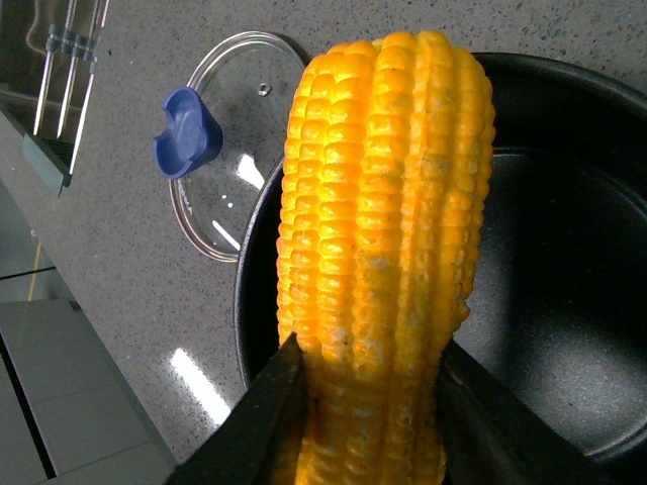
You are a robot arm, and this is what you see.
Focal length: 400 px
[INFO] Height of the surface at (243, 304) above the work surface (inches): 3
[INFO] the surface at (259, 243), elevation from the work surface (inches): 3
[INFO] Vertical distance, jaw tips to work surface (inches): 4
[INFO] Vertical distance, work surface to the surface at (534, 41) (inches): 0
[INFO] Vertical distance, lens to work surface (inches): 8
